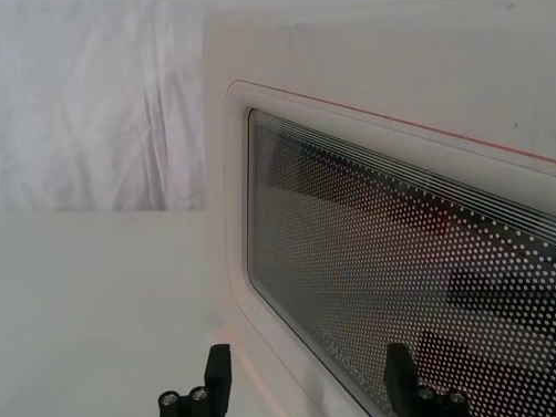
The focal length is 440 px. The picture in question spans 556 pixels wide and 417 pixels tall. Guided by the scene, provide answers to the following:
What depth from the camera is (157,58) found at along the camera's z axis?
0.620m

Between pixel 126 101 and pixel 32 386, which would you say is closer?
pixel 32 386

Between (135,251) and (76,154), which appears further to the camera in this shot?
(76,154)

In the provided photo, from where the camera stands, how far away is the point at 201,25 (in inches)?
24.12

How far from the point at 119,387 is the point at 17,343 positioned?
0.114m

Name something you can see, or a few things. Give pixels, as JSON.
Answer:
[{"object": "perforated dark window", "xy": [446, 309]}, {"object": "door", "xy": [424, 87]}]

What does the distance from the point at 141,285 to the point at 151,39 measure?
355 mm

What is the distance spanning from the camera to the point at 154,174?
0.676 meters

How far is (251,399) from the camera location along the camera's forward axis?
312 mm

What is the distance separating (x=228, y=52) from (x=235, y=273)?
160 mm

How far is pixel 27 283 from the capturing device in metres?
0.454

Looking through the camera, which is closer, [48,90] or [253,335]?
[253,335]

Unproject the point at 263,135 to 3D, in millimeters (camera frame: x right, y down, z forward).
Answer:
(-9, -44, 266)

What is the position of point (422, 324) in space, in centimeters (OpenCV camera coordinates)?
(6.1, 4.9, 18.4)

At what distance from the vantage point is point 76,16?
59.2cm

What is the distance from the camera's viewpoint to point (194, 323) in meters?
0.395

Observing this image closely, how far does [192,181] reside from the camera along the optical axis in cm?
68.7

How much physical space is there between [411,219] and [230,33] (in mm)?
166
